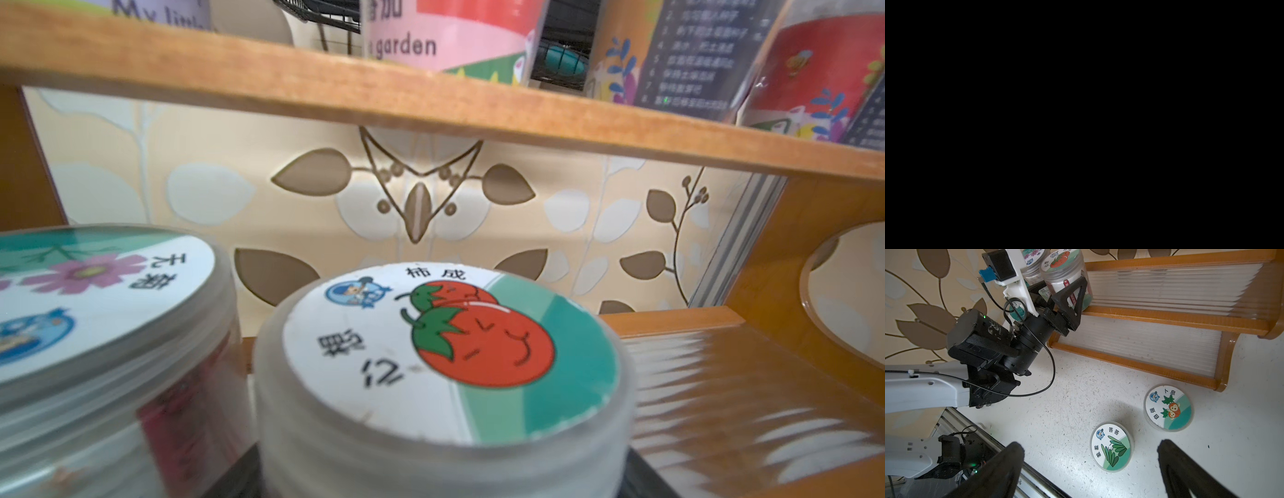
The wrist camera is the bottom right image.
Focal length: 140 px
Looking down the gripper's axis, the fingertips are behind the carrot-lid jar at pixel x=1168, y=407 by 6 in.
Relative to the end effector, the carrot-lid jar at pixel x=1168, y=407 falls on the right.
